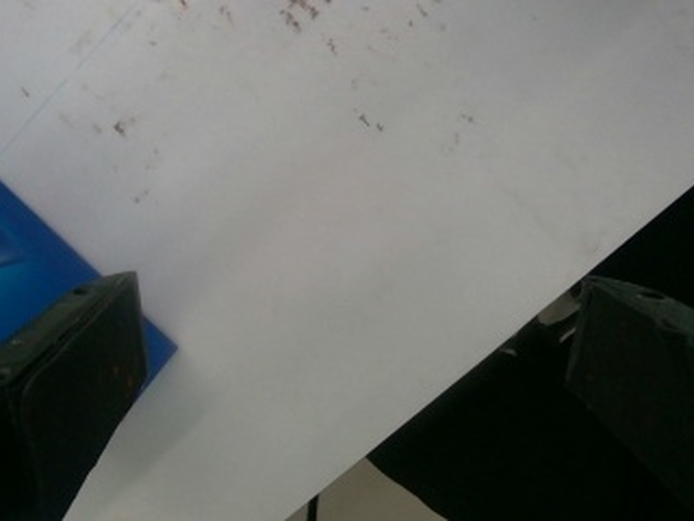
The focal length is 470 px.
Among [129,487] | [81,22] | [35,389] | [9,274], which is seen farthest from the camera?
[129,487]

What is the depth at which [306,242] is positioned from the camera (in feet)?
0.913

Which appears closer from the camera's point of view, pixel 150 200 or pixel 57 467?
pixel 57 467

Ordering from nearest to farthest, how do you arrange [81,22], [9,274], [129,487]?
[9,274], [81,22], [129,487]

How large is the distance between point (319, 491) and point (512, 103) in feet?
0.900

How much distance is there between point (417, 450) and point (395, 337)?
0.137 m

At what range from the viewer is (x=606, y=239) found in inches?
11.72

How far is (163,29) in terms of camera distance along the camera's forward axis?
9.70 inches

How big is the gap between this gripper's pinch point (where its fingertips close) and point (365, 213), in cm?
17.0

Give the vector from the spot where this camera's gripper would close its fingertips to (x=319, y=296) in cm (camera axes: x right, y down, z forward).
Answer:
(-1.8, 1.5, 17.4)

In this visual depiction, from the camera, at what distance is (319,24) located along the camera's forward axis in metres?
0.254

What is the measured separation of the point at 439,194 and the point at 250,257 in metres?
0.117

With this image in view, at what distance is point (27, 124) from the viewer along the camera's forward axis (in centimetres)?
24.8

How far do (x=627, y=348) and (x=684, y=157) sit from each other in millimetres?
265

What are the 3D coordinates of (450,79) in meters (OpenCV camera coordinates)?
(0.057, -0.102, 0.269)

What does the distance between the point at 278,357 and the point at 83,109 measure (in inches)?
7.23

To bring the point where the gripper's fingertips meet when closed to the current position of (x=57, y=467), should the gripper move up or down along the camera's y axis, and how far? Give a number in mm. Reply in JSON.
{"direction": "down", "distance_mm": 23}

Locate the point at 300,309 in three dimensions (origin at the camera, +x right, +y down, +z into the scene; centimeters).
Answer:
(-2.9, 3.0, 28.7)

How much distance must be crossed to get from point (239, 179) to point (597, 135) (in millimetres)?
209

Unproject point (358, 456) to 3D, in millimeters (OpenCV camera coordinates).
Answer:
(7, 131, 314)

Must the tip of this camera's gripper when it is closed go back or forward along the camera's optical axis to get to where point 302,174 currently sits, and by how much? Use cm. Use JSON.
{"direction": "forward", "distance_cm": 15.7}

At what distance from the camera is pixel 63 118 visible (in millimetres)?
249

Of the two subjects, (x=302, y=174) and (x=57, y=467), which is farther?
(x=302, y=174)

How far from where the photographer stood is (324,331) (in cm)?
29.2

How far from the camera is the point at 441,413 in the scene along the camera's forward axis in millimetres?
383

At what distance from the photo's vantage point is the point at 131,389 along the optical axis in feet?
0.297

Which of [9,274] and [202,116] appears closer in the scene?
[9,274]
